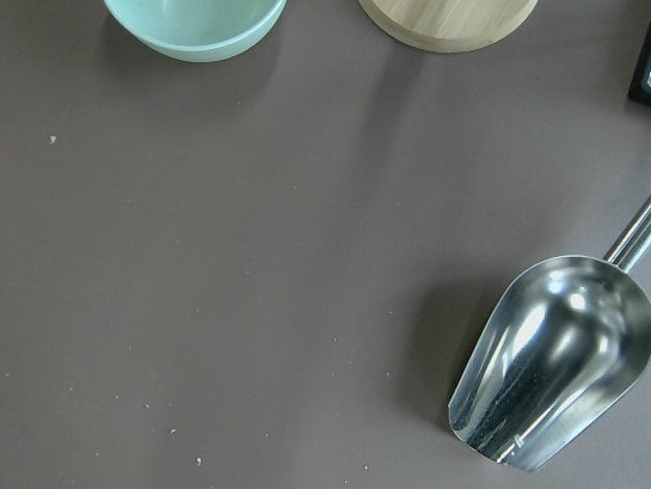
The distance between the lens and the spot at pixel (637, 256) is 354 millimetres.
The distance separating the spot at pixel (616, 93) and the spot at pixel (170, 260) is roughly 351 millimetres.
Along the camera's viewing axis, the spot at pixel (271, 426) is 376 millimetres out.
